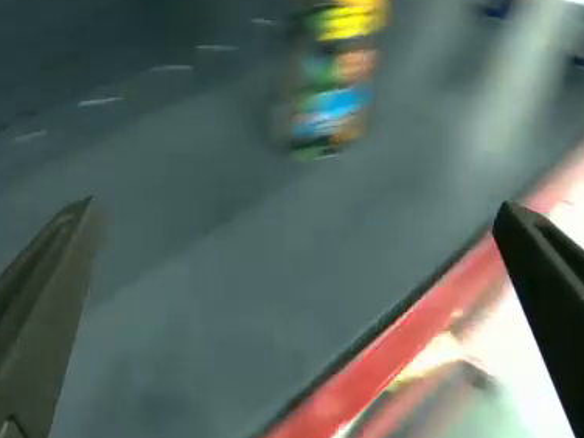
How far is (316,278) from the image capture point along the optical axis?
359mm

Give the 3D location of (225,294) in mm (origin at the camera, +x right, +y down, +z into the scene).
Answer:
(-46, 53, 346)

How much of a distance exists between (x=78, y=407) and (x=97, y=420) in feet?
0.05

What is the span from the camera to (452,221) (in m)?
0.40

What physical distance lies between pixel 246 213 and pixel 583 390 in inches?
12.48

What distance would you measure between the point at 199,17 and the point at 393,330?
314 millimetres

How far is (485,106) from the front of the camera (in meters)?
0.50

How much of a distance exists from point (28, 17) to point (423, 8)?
1.511 feet

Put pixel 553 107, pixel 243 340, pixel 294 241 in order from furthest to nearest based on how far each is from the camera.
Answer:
pixel 553 107 > pixel 294 241 > pixel 243 340

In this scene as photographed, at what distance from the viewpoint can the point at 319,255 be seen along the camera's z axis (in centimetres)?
37.3

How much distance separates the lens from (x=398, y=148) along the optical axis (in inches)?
17.88

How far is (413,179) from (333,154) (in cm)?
7.1

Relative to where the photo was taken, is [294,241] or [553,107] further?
[553,107]

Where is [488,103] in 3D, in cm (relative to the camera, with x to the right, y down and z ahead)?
(18.8, -11.0, 50.3)

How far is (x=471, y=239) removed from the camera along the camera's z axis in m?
0.39

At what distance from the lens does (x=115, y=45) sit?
402 millimetres

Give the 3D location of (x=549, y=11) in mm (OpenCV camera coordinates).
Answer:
(305, -246, 630)

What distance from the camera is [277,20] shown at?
1.729ft

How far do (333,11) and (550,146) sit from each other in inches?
9.61

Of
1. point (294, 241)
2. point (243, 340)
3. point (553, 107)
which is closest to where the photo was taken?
point (243, 340)

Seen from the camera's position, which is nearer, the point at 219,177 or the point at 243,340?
the point at 243,340

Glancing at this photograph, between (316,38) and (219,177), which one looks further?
(219,177)

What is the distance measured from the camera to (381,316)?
1.120ft
